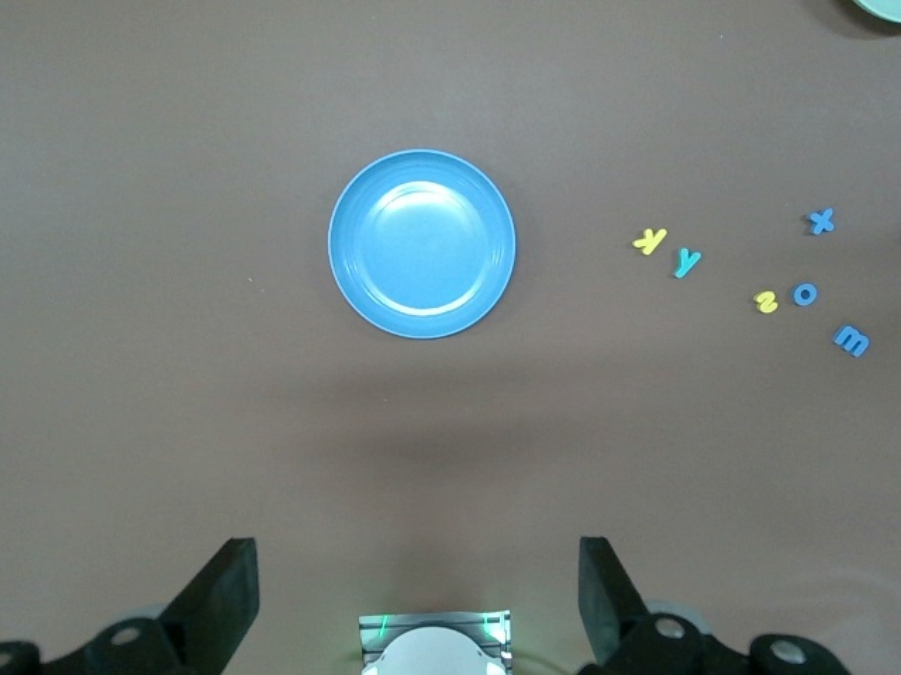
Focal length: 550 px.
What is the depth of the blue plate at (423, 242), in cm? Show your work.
Actual size ~ 19.7 cm
Edges: (421, 149), (421, 338)
Size in the image = 338 - 149 = 189 px
Depth = focal length * actual size / size in the image = 550 * 19.7 / 189 = 57.3 cm
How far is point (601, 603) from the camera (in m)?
0.13
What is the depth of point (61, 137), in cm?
57.2
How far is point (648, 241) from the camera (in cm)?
59.6
